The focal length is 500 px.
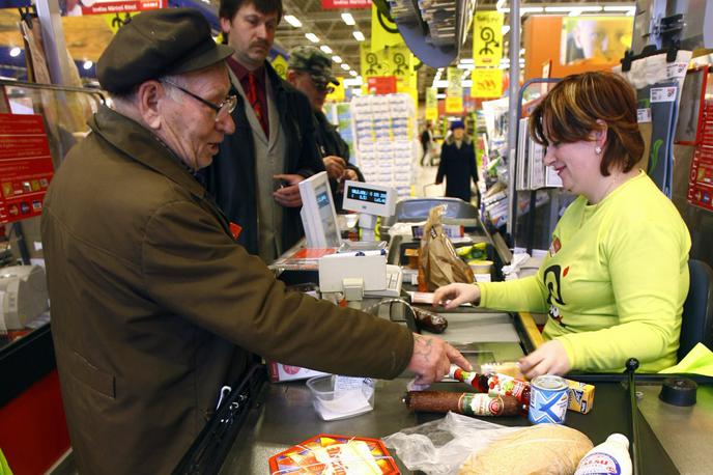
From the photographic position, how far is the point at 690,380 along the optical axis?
1.27 meters

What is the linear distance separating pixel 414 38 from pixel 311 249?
1.81 meters

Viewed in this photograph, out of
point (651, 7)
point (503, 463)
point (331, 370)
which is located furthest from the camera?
point (651, 7)

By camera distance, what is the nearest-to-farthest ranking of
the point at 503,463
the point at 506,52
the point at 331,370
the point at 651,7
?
the point at 503,463
the point at 331,370
the point at 651,7
the point at 506,52

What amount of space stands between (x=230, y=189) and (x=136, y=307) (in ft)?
4.60

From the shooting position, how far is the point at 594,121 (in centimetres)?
142

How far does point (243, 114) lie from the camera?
8.21ft

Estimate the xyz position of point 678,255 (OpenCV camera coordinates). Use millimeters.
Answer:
(868, 49, 1340)

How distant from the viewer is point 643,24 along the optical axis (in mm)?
2414

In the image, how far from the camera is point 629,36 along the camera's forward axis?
5953mm

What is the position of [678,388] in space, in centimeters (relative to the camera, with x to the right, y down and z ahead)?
(78, 36, 120)

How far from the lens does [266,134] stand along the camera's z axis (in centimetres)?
272

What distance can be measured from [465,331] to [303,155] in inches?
61.9

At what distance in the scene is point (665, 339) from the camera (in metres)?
1.32

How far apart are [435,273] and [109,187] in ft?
4.81

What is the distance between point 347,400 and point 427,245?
44.9 inches

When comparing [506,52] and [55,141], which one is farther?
[506,52]

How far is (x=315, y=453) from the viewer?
3.30 feet

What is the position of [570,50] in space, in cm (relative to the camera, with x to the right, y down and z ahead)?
(260, -227, 604)

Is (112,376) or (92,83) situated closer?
(112,376)

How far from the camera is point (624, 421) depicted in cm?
112

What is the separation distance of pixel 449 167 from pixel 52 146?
269 inches

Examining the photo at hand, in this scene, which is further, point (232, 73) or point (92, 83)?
point (92, 83)
